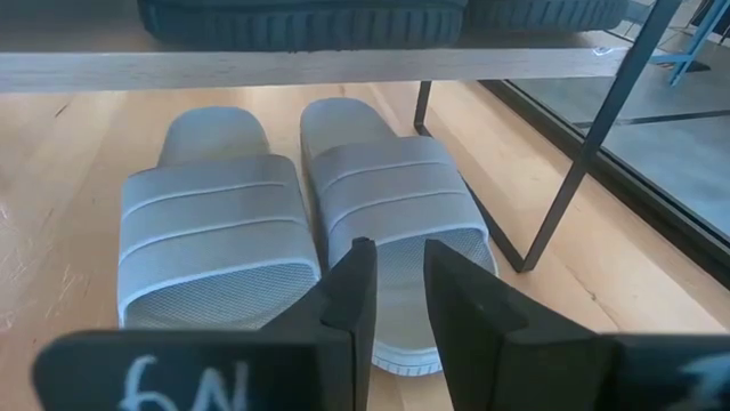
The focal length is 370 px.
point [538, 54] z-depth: 5.6 inches.
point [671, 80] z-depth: 95.6 inches.
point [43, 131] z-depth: 13.0 inches.
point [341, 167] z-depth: 8.6 inches.
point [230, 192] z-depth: 7.7 inches.
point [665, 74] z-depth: 100.4 inches.
